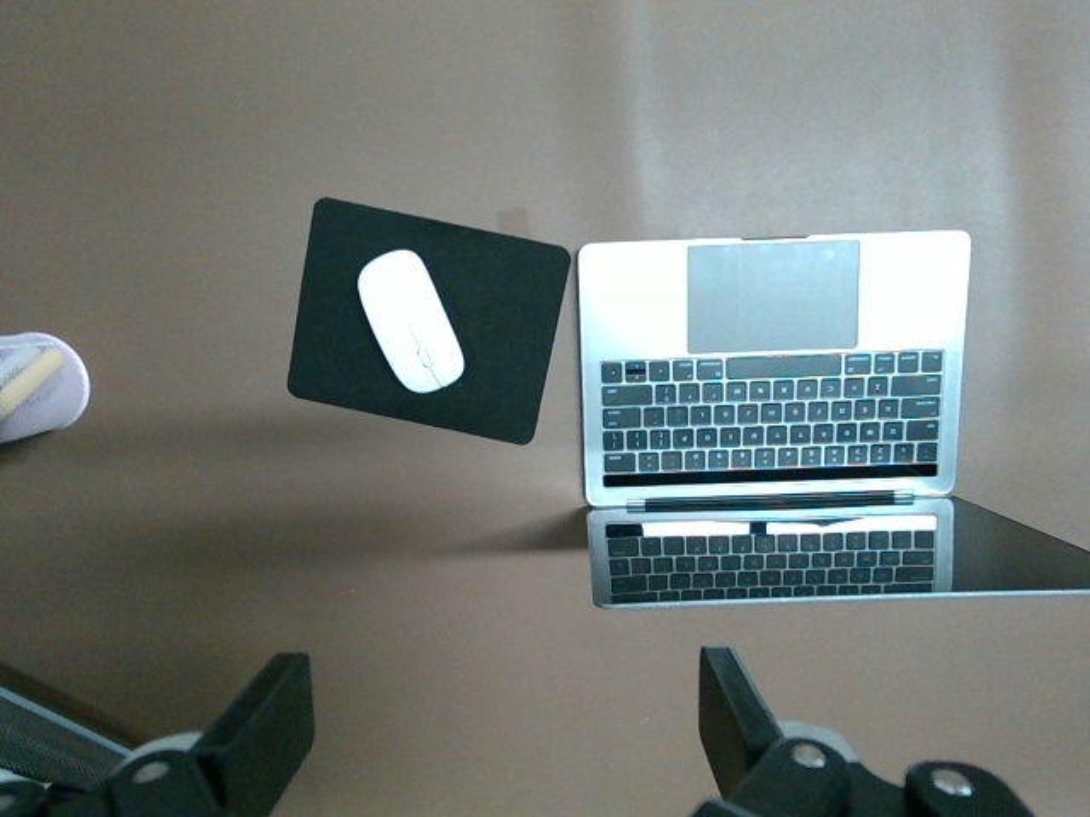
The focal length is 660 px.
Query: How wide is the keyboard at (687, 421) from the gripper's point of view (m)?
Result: 0.099 m.
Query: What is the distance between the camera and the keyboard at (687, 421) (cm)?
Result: 53.0 cm.
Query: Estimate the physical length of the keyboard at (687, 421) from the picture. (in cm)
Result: 27.0 cm.
